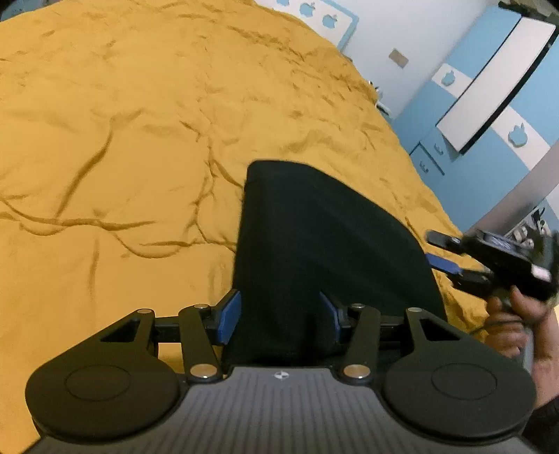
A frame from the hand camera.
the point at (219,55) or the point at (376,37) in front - The point at (219,55).
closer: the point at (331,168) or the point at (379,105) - The point at (331,168).
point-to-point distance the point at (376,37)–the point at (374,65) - 0.24 m.
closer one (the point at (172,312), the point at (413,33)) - The point at (172,312).
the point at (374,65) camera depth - 1.61 m.
